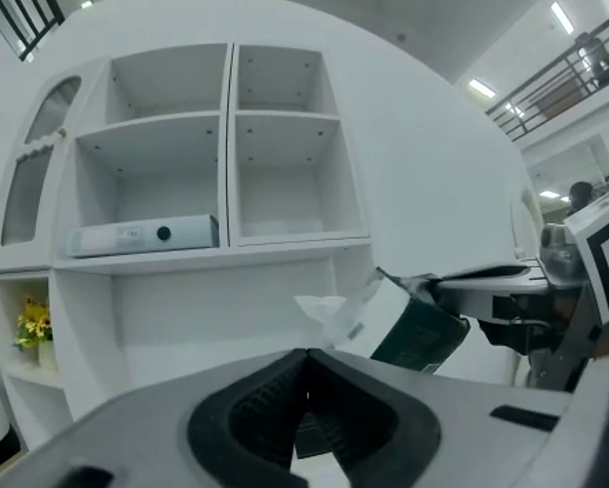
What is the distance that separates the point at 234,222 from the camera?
373 mm

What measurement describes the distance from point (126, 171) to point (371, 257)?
0.748 m

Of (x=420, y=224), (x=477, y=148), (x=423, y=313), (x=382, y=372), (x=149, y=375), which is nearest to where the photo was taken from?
(x=382, y=372)

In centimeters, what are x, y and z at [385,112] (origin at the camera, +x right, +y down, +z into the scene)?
(37.4, -61.7, 84.5)

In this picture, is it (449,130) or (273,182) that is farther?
(449,130)

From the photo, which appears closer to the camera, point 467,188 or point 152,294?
point 152,294

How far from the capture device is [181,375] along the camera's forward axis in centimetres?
49.0

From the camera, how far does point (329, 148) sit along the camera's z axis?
0.555m

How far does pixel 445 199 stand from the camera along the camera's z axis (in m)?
0.830

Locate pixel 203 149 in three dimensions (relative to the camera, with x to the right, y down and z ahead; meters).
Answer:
(-0.279, -0.262, 0.515)

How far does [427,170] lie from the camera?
2.741 feet

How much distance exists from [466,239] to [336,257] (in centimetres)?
68.5

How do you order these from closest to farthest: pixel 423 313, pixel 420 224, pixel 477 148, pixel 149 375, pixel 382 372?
pixel 382 372
pixel 423 313
pixel 149 375
pixel 420 224
pixel 477 148

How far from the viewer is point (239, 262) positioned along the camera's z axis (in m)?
0.487

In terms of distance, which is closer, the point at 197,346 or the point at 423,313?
the point at 423,313

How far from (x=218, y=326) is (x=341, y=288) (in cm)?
37.4

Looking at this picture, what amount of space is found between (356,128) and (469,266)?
783mm

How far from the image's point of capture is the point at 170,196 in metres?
0.580

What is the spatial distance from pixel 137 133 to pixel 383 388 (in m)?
0.627

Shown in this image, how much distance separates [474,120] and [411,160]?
92.2cm

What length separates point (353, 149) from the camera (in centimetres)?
46.1

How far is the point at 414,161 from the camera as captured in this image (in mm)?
823

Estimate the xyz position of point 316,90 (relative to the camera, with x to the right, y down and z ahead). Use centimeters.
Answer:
(3.9, -51.6, 60.7)
